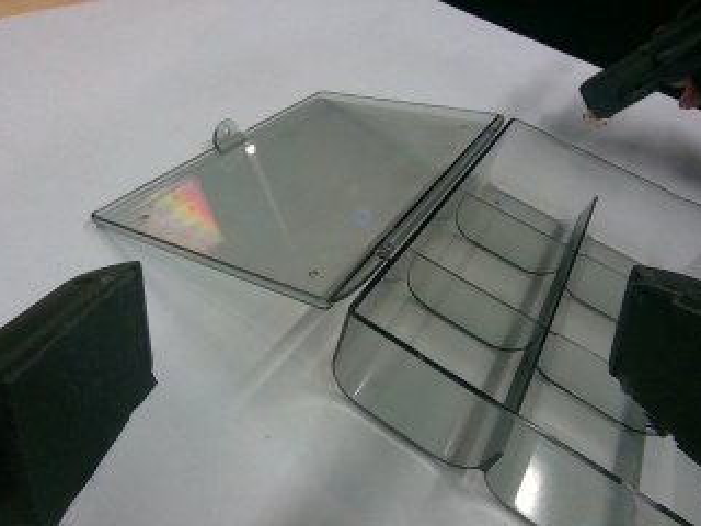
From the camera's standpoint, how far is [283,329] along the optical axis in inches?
7.50

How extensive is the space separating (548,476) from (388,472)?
0.050m

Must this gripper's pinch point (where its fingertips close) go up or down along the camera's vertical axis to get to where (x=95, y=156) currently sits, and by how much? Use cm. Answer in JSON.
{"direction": "up", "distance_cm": 6.2}

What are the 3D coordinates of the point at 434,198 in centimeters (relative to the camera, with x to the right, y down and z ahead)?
(3.4, -2.7, 19.7)

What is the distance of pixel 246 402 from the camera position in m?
0.166

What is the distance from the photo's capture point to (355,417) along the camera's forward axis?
6.75 inches

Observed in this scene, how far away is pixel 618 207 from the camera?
10.42 inches

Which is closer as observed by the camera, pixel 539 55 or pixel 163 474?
pixel 163 474

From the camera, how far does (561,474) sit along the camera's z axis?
5.35 inches

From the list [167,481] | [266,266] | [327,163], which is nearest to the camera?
[167,481]

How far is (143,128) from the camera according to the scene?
0.261 metres

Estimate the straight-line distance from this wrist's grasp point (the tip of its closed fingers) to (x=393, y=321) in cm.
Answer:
9.4

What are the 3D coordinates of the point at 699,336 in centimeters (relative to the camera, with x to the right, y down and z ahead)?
(5.1, 1.1, 7.1)

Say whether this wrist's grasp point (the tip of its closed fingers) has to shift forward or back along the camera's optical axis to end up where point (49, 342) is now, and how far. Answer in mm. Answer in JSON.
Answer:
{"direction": "back", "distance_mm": 54}

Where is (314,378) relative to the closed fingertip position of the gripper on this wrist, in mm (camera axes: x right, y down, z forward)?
(-20, 36, 65)

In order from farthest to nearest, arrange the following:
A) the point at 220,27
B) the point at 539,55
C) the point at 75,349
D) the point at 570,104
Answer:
1. the point at 539,55
2. the point at 570,104
3. the point at 220,27
4. the point at 75,349

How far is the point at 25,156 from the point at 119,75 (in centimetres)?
9.5

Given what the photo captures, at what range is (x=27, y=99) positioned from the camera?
0.838ft

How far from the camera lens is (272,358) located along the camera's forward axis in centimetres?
18.0

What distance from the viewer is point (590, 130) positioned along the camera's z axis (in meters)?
0.386

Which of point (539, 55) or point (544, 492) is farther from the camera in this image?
point (539, 55)

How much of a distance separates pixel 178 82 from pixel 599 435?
0.300m

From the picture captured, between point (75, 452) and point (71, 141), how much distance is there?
0.222m

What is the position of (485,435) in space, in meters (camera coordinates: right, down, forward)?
(0.040, 0.052, 0.145)

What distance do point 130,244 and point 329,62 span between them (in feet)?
0.771

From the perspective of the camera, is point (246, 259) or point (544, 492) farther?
point (246, 259)

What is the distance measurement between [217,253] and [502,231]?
6.10 inches
